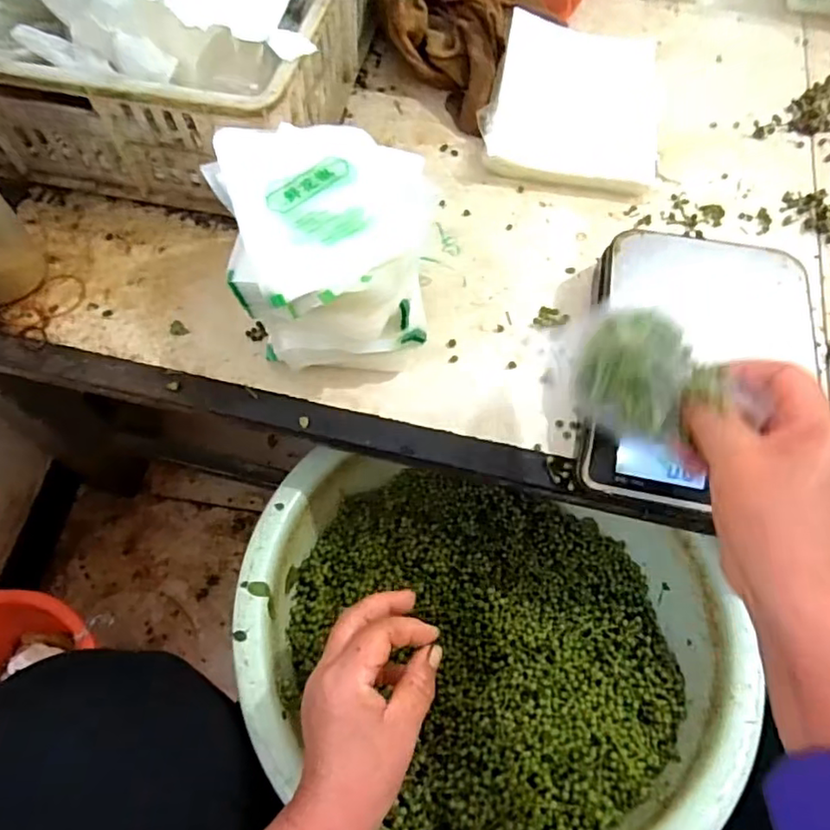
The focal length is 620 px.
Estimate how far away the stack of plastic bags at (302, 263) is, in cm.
46.1
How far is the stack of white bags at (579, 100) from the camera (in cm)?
60.8
